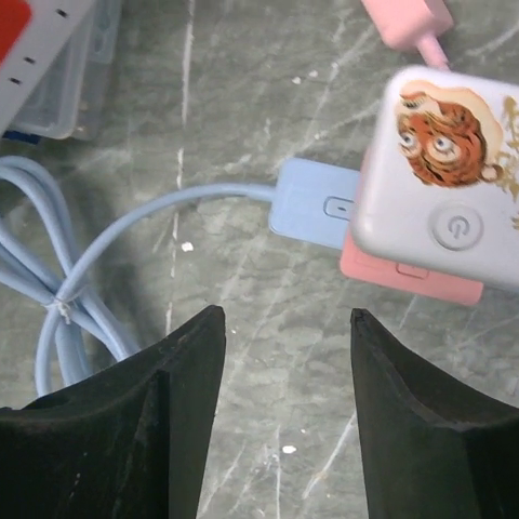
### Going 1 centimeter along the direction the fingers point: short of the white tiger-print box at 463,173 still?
yes

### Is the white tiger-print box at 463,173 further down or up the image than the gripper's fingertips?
up

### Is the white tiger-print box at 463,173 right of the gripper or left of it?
right

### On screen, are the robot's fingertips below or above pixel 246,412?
above

